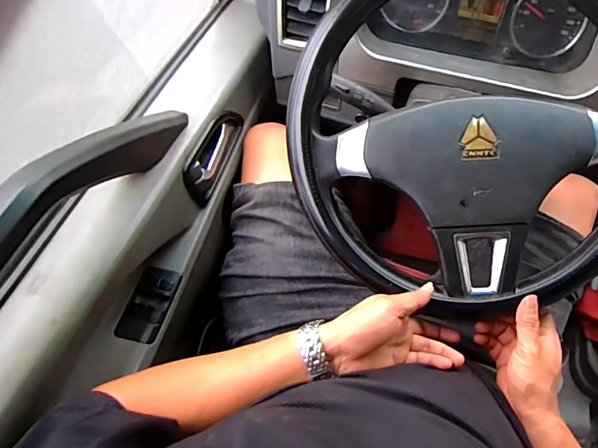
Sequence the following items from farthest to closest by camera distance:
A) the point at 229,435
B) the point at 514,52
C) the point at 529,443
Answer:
the point at 514,52 → the point at 529,443 → the point at 229,435

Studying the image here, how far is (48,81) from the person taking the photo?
0.489 metres

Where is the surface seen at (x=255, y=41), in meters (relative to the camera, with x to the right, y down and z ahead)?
(-0.062, -0.289, 0.718)

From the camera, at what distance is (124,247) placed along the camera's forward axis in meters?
0.507

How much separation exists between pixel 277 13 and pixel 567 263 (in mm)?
505

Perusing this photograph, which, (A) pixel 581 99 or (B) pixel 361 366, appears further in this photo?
(A) pixel 581 99

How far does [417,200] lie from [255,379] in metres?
0.251

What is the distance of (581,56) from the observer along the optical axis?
0.589 m

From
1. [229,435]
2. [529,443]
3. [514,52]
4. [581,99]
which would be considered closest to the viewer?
[229,435]

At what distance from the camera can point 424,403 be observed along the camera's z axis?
378 mm

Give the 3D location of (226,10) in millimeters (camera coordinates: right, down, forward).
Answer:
(-112, -358, 771)

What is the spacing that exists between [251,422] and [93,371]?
0.265 metres

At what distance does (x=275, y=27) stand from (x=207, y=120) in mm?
166

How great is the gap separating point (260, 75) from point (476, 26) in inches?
13.79

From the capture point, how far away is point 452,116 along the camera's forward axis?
449 millimetres

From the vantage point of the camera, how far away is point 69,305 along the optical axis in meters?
0.463

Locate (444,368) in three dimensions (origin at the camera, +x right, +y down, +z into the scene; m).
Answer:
(0.158, 0.157, 0.434)

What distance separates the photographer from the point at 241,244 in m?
0.649

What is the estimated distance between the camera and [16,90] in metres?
0.448

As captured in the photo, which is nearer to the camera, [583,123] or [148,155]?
[583,123]

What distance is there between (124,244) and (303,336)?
227 mm

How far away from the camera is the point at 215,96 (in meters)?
0.646

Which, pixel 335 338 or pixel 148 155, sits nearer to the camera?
pixel 335 338
